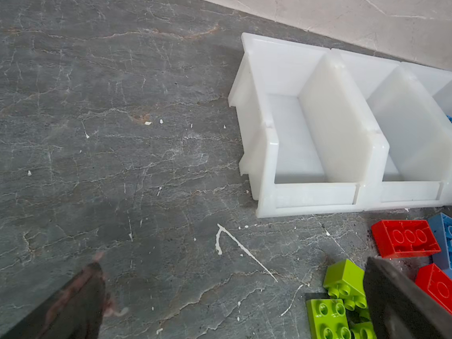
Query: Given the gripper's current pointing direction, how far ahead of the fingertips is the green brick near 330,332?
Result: 6.2 cm.
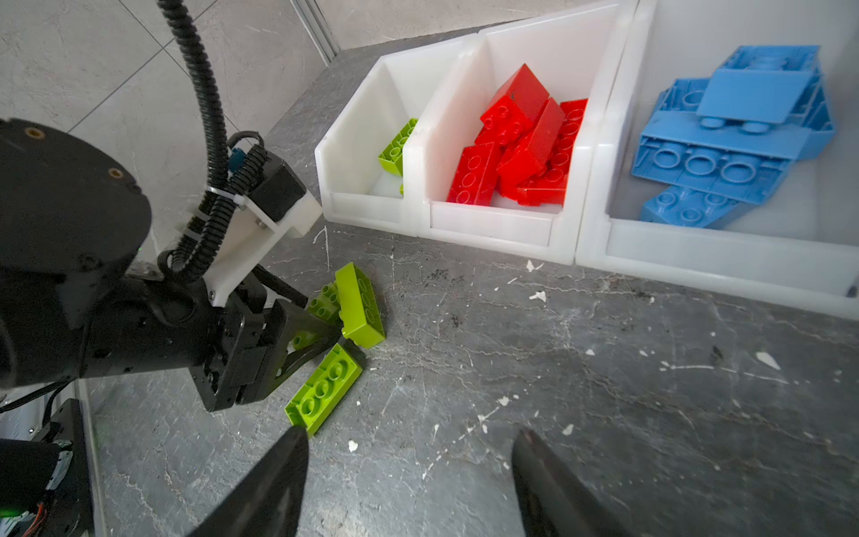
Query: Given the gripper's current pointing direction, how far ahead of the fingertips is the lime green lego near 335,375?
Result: 12.0 cm.
